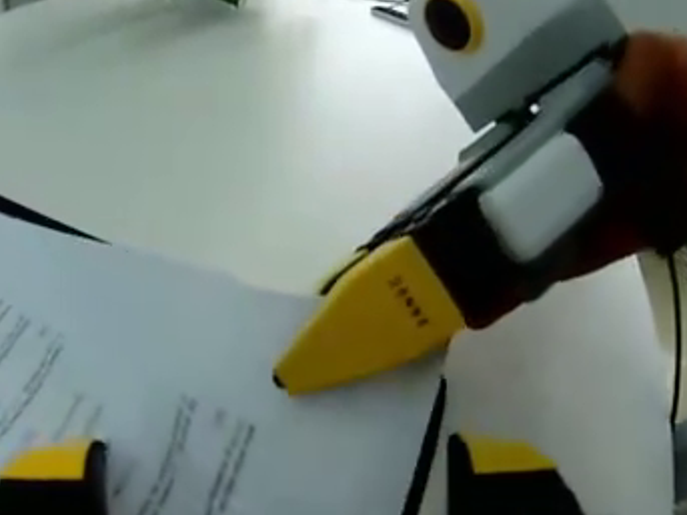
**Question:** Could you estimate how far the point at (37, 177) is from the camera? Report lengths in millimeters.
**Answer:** 212 mm.

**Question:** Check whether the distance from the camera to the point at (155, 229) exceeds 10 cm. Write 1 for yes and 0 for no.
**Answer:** 1

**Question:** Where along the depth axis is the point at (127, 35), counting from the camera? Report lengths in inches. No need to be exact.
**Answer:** 18 in.

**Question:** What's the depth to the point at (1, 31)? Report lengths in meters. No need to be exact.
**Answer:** 0.49 m.

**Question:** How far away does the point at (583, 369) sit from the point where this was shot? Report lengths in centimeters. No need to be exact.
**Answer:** 19 cm.

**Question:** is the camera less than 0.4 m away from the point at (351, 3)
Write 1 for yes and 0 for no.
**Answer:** 0

